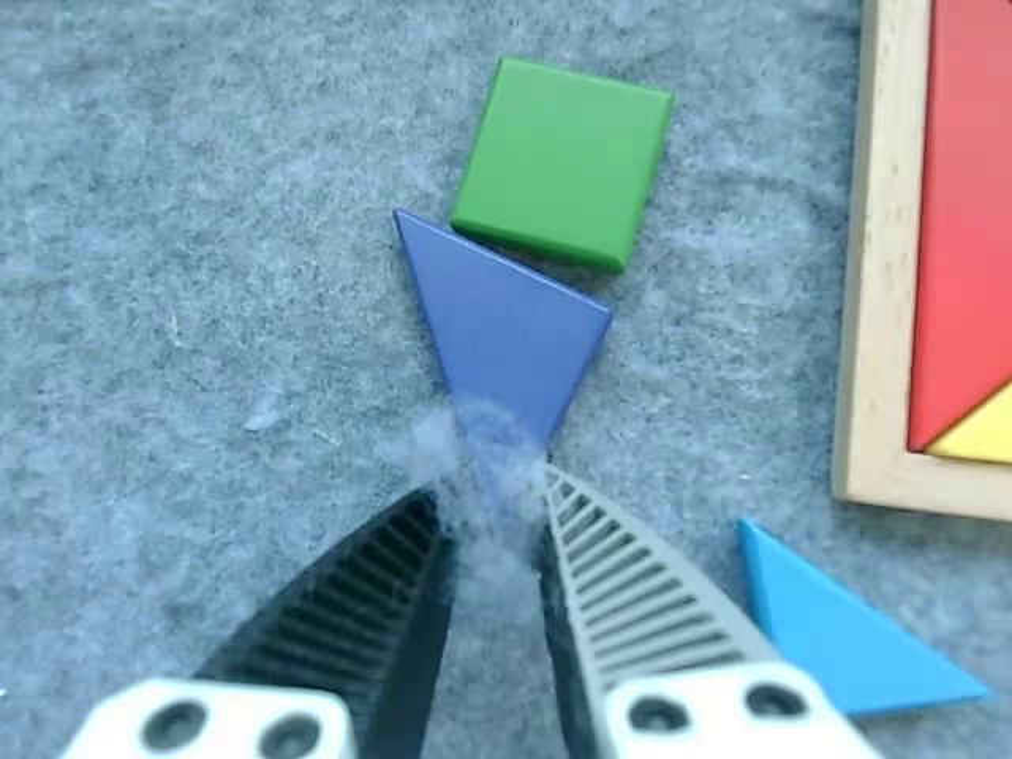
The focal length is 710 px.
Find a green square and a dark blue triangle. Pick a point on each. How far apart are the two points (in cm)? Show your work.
Green square: pixel (560, 158), depth ≈ 13.3 cm
Dark blue triangle: pixel (506, 326), depth ≈ 13.0 cm
Gap in the image plane ≈ 3.3 cm
Depth gap = 13.3 - 13.0 = 0.3 cm
Total distance = √(gap in the image plane² + depth gap²) = √(3.3² + 0.3²) = 3.3 cm
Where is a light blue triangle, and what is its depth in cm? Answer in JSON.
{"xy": [840, 631], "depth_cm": 11.7}
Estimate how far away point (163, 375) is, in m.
0.14
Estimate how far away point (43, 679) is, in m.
0.14
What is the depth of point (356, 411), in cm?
14.0
